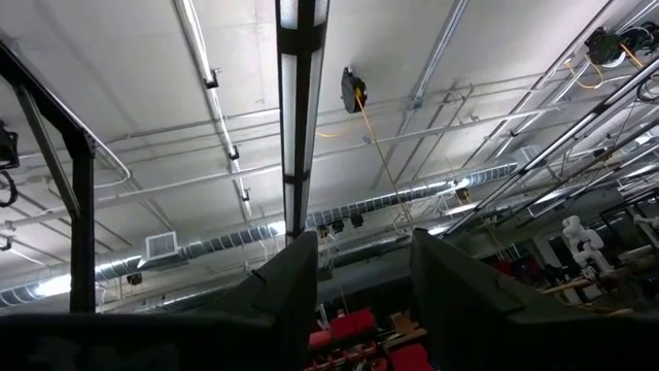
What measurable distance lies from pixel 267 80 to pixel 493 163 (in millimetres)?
3511

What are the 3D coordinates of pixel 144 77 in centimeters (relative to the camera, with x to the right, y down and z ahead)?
(-117.3, -68.9, 207.7)

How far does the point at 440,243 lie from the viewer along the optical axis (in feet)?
0.299

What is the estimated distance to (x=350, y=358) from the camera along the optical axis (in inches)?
80.23

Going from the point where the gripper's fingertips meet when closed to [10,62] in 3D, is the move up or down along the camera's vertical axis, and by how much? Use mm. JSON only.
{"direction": "up", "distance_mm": 243}

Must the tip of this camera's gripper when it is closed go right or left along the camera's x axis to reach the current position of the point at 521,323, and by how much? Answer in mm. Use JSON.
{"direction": "right", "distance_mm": 20}

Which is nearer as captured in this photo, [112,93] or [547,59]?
[112,93]

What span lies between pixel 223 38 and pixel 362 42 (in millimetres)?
932

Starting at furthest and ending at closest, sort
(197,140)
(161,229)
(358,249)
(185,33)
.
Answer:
(358,249) > (161,229) > (197,140) > (185,33)

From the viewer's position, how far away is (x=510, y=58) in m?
2.945

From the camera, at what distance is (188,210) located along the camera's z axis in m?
3.528

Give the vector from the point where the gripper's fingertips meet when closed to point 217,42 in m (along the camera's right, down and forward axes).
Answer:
(-0.703, -0.902, 1.914)

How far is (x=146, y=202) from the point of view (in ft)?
10.439

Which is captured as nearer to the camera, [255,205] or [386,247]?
[255,205]

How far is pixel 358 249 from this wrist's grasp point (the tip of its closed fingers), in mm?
4801

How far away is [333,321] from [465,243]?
11.192ft

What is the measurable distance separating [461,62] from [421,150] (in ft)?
4.153

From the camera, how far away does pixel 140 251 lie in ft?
11.772

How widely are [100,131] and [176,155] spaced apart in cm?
57.0

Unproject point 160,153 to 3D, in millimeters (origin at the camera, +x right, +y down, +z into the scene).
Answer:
(-1386, -278, 2684)

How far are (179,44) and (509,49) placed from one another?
2605mm

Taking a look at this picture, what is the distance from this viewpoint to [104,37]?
1.800 m

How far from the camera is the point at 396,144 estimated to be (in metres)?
3.611

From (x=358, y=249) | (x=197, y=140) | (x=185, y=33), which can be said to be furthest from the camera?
(x=358, y=249)

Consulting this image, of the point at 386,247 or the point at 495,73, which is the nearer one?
the point at 495,73

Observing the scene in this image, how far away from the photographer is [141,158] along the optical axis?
8.778 feet

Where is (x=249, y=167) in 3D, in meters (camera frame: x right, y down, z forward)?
(-0.789, -0.193, 3.233)
